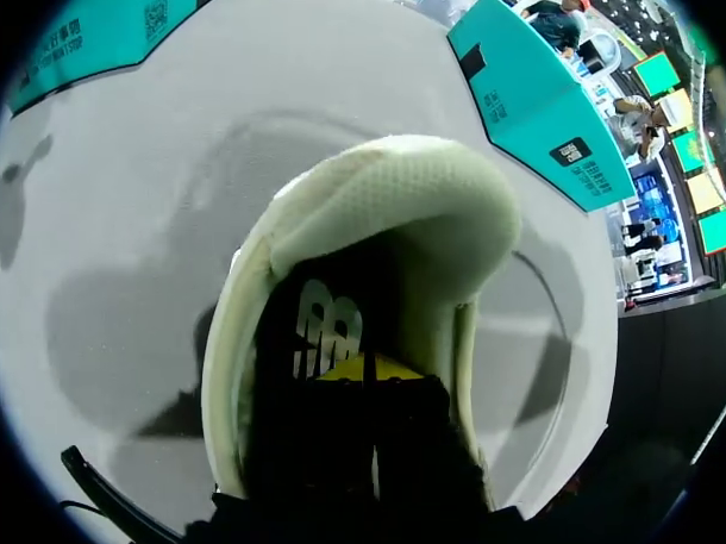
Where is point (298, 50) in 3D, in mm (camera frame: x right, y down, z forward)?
(-65, -213, 168)

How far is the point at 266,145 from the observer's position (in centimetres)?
14.6

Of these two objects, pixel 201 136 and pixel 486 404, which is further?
pixel 486 404

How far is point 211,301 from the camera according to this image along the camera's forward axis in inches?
4.77

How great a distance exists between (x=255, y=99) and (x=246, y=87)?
0.058 feet

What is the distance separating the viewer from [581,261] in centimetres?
31.1

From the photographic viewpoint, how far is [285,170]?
149mm

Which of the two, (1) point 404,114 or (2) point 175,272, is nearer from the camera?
(2) point 175,272

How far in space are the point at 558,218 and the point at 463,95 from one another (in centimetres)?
22.8

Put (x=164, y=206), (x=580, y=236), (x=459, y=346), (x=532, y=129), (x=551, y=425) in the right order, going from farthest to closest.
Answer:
1. (x=580, y=236)
2. (x=551, y=425)
3. (x=532, y=129)
4. (x=164, y=206)
5. (x=459, y=346)

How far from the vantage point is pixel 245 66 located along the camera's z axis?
14.6 cm

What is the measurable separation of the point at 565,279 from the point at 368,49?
1.289ft

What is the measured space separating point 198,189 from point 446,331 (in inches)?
6.17

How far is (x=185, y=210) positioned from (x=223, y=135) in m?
0.059

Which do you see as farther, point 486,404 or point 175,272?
point 486,404

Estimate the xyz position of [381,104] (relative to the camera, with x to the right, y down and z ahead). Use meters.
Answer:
(0.016, -0.151, 0.191)

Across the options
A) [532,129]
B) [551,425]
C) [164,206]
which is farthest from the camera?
[551,425]

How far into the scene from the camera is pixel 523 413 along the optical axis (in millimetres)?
202

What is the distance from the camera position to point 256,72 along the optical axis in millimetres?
150

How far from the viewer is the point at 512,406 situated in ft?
0.640

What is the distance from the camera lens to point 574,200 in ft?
1.105

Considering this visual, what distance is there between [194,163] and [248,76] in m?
0.095

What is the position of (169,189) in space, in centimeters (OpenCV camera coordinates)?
(-12.2, -5.0, 11.7)
